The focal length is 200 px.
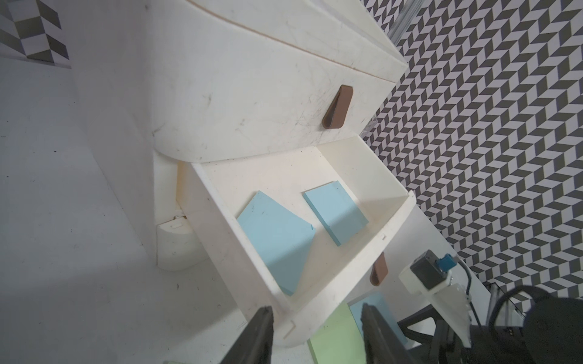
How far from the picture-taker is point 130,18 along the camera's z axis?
3.43 inches

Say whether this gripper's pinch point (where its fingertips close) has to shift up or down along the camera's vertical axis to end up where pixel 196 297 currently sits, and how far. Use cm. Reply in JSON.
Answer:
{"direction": "down", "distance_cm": 5.7}

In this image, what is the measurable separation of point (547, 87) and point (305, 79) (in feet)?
2.234

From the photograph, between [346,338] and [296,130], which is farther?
[346,338]

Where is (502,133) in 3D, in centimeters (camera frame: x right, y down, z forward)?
(53.1, -14.9, 54.9)

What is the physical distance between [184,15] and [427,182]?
30.58 inches

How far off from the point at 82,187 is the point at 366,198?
0.354m

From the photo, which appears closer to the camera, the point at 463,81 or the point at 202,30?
the point at 202,30

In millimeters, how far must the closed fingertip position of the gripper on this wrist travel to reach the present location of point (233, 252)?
55

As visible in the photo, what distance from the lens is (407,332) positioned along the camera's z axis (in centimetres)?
30.8

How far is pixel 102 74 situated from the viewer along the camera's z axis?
0.128 m

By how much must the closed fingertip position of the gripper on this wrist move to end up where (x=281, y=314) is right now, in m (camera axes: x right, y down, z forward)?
(-0.013, 0.012, 0.015)

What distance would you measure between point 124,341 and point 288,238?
0.163m

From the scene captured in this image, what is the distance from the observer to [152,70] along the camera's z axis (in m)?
0.091

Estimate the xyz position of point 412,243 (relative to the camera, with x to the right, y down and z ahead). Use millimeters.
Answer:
(258, 117, 493)

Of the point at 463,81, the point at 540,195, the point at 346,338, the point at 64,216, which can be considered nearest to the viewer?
the point at 64,216

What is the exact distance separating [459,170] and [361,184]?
50.6 centimetres

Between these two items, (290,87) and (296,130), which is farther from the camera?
(296,130)

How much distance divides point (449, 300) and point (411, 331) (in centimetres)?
11.0

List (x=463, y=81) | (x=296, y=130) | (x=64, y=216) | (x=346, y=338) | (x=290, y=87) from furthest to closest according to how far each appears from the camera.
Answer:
(x=463, y=81), (x=346, y=338), (x=64, y=216), (x=296, y=130), (x=290, y=87)

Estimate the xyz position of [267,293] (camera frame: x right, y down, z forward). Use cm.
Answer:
(-2.1, 5.4, 11.5)

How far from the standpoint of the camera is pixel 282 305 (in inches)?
4.37

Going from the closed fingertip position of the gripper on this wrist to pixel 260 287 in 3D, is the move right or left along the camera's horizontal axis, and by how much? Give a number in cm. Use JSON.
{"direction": "left", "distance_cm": 2.6}

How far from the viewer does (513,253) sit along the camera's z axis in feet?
1.882

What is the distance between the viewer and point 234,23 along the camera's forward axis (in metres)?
0.090

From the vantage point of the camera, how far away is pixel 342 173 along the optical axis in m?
0.328

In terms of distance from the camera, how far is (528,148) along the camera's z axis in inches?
20.39
